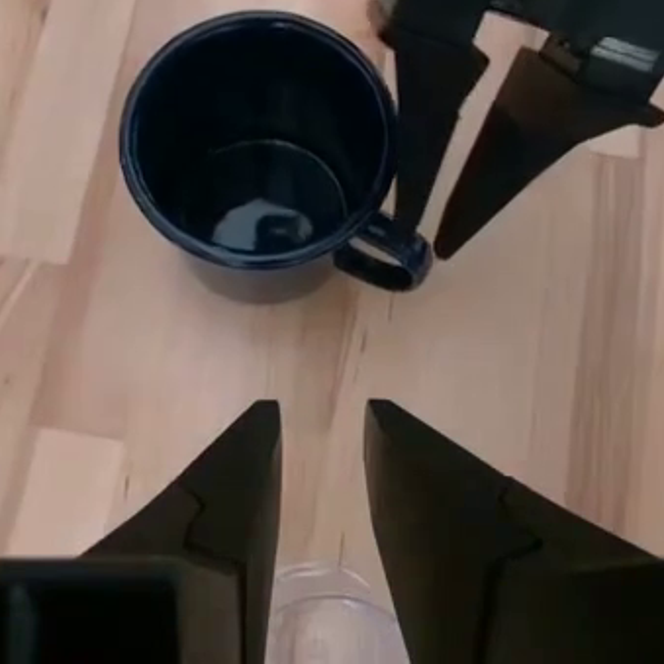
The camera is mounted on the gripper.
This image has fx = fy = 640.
In this photo, which way should my eyes move to go from the cup at (261,114) to the handle at (396,275), right or left?
right
If I stand where the camera is, which way do I move my hand to go from the cup at (261,114) to the handle at (396,275), right or left?
right
